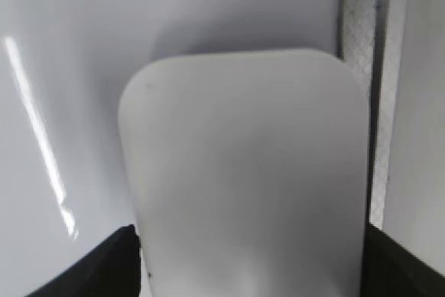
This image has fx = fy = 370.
For the TCP to reach the eraser located at column 245, row 198, what translation is needed in the TCP frame? In millimeters, please. Leave out the unit. Use signs: + is right and down and forward.
Answer: 0, -27, -15
